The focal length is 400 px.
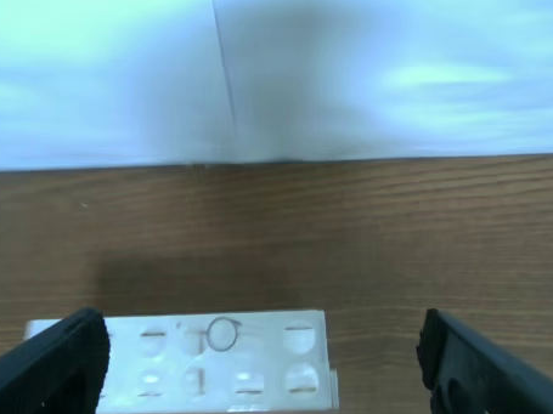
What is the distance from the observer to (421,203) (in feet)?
1.165

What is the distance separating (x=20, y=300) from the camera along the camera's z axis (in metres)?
0.325

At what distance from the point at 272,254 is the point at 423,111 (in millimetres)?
166

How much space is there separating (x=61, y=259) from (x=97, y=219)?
0.046m

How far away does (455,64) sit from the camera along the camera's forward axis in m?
0.271

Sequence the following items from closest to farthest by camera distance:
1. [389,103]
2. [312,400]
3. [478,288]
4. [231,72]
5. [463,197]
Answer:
[312,400]
[231,72]
[389,103]
[478,288]
[463,197]

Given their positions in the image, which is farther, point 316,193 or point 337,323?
point 316,193

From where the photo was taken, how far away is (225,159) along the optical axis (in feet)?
1.209

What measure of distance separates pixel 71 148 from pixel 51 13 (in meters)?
0.152

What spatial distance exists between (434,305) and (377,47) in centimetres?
20.2

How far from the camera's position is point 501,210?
0.352m

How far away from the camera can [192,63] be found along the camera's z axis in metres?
0.262

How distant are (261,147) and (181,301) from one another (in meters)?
0.149

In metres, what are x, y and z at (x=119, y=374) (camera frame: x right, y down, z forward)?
(-0.089, 0.095, 0.221)

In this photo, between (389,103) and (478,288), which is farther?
(478,288)

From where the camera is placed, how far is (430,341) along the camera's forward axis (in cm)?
9.2

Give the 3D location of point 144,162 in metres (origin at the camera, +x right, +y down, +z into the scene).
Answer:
(-0.125, -0.042, 0.371)

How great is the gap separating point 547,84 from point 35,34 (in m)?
0.343

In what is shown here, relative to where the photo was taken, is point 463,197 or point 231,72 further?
point 463,197

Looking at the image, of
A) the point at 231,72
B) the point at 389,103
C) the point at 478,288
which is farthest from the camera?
the point at 478,288

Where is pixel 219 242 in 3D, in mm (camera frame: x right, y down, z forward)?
(-49, 30, 341)

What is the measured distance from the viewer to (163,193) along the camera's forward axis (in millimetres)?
359

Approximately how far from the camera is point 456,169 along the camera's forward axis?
0.368m
